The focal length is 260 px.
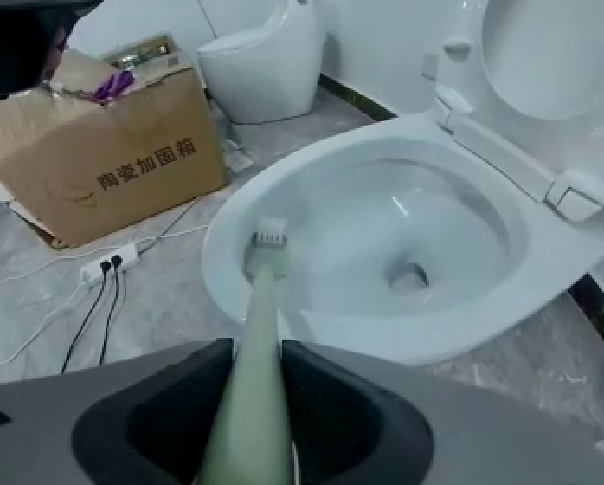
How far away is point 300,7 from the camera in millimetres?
898

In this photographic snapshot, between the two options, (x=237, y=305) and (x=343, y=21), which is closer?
(x=237, y=305)

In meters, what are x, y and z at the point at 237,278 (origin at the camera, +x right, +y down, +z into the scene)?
(-0.066, 0.038, 0.266)

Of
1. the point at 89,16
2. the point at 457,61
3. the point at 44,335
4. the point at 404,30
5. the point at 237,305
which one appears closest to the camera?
the point at 237,305

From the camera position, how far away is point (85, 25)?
942 mm

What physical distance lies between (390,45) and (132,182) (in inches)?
45.53

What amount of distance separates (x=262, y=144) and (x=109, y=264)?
854mm

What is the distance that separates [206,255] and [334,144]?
267 mm

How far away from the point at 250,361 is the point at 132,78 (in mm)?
883

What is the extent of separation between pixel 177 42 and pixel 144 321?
66.77 inches

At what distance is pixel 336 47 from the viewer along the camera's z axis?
1.252 m

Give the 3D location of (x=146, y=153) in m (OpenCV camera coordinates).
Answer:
(-0.505, -0.288, 0.726)

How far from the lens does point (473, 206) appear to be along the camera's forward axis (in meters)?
0.422

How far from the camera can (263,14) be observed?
1.362 metres

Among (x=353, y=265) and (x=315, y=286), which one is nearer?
(x=315, y=286)

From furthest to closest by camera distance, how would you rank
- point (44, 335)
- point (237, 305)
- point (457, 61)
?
1. point (44, 335)
2. point (457, 61)
3. point (237, 305)

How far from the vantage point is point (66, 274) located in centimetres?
73.8

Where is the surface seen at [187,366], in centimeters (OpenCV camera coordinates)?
(-4.0, 4.6, 8.5)

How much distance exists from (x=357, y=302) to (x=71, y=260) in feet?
3.345

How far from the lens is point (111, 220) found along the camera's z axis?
0.823 m

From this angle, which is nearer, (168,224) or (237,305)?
(237,305)

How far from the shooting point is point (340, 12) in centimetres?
106.2

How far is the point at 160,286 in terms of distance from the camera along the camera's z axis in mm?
710
